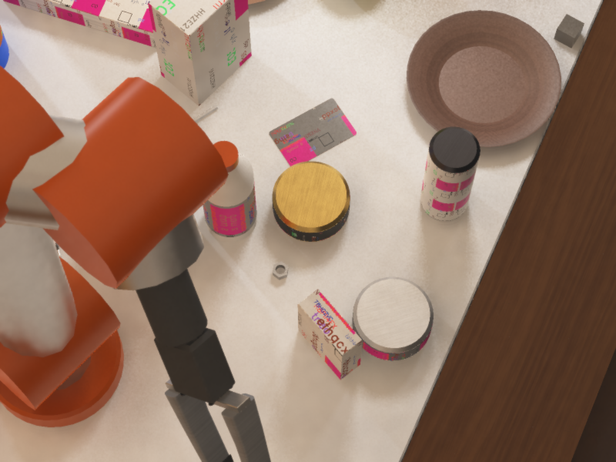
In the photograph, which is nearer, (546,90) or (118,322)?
(118,322)

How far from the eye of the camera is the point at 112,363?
5.101 ft

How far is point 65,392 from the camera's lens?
1543 mm

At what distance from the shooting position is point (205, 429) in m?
1.265

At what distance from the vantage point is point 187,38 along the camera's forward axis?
5.145ft

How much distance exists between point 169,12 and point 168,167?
527 millimetres

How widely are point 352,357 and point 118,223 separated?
1.715 feet

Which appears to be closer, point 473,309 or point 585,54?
point 473,309

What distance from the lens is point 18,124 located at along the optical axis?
105.7 centimetres

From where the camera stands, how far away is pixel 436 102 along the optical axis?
1701 millimetres

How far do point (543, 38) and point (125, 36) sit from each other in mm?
481

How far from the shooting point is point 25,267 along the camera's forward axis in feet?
4.003

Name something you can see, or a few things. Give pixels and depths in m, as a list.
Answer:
- box (200, 42): 1.596 m
- can (450, 173): 1.536 m

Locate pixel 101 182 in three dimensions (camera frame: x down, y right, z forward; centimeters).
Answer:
(-3.5, -14.7, 106.6)

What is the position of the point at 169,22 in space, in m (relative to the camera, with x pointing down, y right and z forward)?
(-0.219, -0.146, 1.574)

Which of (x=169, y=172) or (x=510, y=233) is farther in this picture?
(x=510, y=233)

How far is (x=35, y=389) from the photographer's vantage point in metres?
1.442

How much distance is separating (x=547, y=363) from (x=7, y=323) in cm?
121.0
